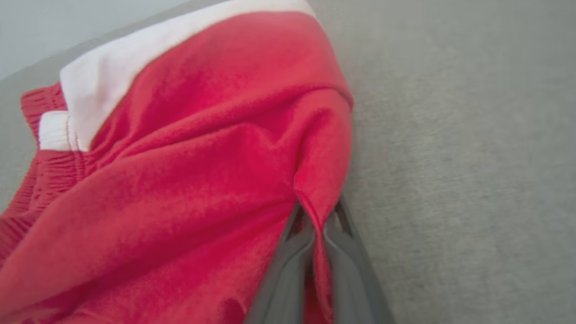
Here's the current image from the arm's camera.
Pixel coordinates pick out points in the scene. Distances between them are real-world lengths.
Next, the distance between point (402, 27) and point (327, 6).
0.06 meters

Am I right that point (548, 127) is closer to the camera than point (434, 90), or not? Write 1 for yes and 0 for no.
1

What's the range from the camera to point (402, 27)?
0.16 meters

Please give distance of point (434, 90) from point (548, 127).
0.05 meters

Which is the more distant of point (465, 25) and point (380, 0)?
point (380, 0)

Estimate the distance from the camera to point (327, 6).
0.20 meters

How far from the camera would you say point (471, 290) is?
0.09 meters

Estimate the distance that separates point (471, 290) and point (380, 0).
0.18 meters

